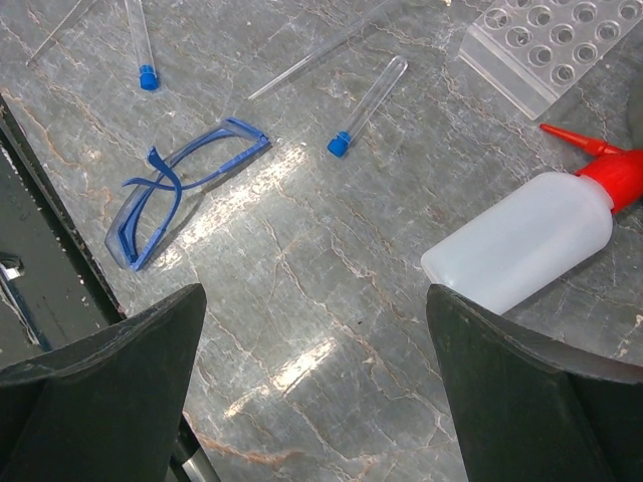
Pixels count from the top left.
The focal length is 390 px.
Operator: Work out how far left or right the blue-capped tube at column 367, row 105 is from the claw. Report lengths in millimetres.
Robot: Right by 40 millimetres.
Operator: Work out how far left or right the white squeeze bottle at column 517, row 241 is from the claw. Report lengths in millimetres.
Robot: Right by 121 millimetres.
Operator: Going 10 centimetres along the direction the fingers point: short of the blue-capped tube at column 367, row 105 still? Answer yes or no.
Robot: Yes.
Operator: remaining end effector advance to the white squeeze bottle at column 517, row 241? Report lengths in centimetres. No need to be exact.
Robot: 7 centimetres.
